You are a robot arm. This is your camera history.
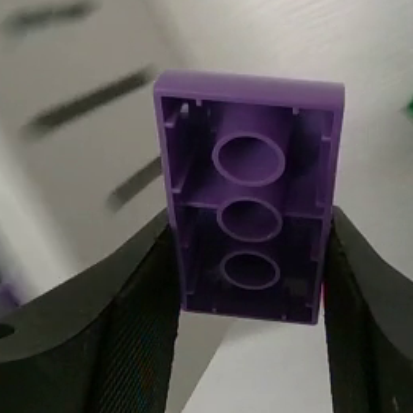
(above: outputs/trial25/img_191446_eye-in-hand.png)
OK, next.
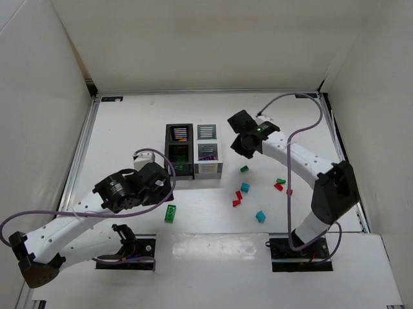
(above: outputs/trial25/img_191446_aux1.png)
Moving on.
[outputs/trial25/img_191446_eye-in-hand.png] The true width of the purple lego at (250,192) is 3.2 centimeters.
